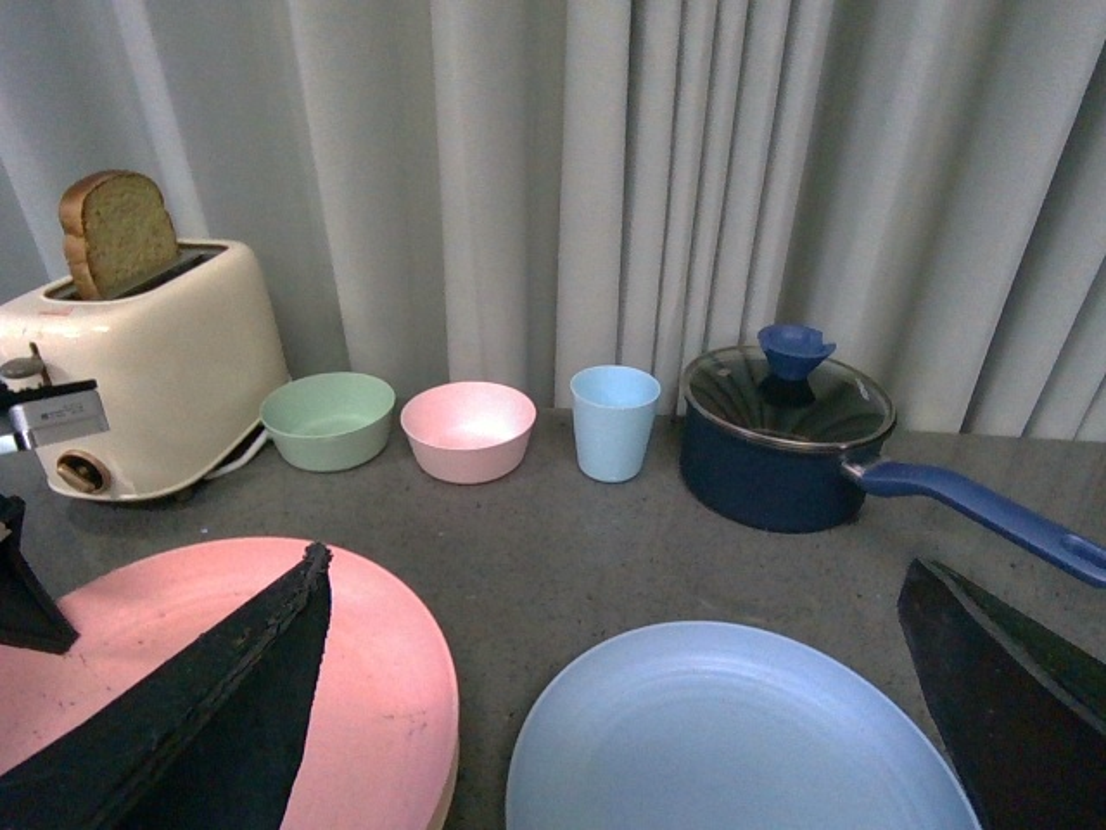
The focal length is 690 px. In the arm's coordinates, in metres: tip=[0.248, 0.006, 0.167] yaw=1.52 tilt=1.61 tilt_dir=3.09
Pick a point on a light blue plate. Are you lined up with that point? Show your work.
Light blue plate: pixel (743, 735)
Spot straight below the gripper: below the image
Offset right in the image ≈ 0.092 m
Offset up in the image ≈ 0.177 m
Image right, in the arm's axes = (cos(yaw), sin(yaw)) = (cos(1.52), sin(1.52)) = (0.051, 0.999)
Image up, in the arm's axes = (-sin(yaw), cos(yaw)) = (-0.999, 0.051)
Move = offset right × image right + offset up × image up = 0.092 × (0.051, 0.999) + 0.177 × (-0.999, 0.051) = (-0.172, 0.101) m
Target = tip + move = (0.248, 0.006) + (-0.172, 0.101) = (0.076, 0.107) m
Length of the move = √((-0.172)² + 0.101²) = 0.199 m
Lined up (within 0.02 m)? 0.199 ≥ 0.02, so no
